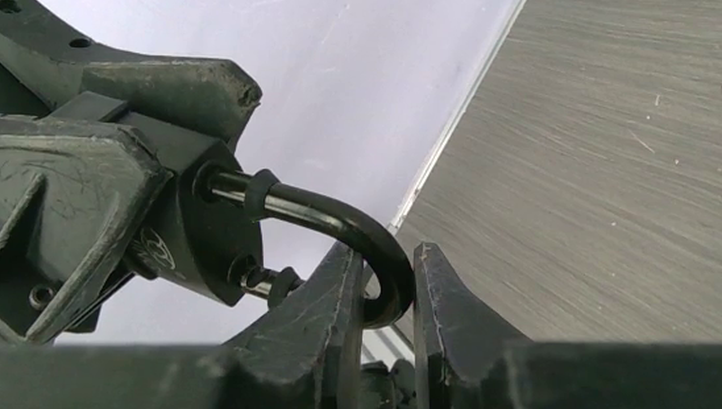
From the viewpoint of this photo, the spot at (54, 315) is 158 millimeters away.
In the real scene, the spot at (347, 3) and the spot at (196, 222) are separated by 571 millimeters, point to point.
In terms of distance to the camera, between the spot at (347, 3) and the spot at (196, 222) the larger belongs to the spot at (347, 3).
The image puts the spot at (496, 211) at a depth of 598 millimeters.
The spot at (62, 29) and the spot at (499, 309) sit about 454 millimeters from each other.
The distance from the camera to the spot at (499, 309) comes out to 550 millimeters.
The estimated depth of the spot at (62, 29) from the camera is 199 millimeters.
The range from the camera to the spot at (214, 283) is 162 millimeters.
